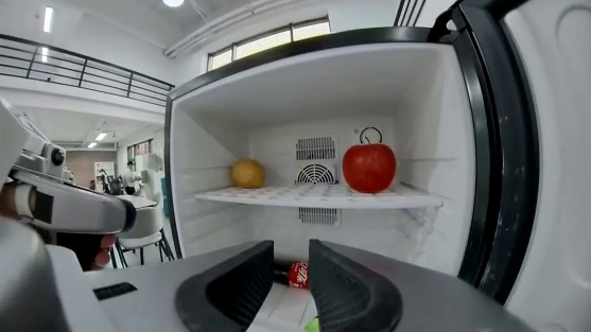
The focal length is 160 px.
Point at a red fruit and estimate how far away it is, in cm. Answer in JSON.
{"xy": [369, 166], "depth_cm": 20.2}
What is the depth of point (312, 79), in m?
0.18
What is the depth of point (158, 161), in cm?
381.6
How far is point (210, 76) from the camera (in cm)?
18.9
